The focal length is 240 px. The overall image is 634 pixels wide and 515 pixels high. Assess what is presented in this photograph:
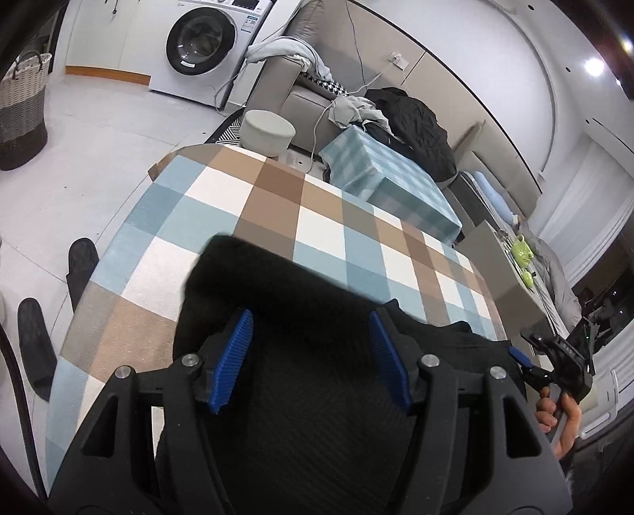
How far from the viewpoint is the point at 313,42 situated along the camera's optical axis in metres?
1.242

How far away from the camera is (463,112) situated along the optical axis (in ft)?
6.636

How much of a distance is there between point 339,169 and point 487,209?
176.4 centimetres

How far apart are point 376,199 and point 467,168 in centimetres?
237.9

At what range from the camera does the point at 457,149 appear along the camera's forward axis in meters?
2.419

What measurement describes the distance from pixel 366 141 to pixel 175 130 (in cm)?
107.3

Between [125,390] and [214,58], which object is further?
[214,58]

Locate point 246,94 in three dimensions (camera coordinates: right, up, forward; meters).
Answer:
(-0.434, 1.026, 1.245)

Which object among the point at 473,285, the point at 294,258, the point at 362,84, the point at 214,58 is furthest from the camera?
the point at 362,84

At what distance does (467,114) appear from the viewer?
2038mm

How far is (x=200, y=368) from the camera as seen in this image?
6.8 cm

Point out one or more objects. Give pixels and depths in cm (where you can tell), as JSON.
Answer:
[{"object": "teal checked cloth", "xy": [381, 178], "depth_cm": 89.0}, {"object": "washing machine", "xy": [206, 43]}, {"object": "black knitted garment", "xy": [301, 381]}, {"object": "round white stool", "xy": [268, 131], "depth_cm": 107.6}, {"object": "checked tablecloth", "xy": [246, 198], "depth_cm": 27.2}, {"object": "woven basket", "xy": [22, 111]}]

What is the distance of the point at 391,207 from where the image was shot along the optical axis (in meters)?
0.989

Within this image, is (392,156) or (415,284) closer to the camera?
(415,284)

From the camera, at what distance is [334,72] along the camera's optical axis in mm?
1636

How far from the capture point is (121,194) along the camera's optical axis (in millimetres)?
712

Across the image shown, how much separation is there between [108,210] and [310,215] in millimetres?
843

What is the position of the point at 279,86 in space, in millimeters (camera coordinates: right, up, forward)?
(-202, 970, 1128)
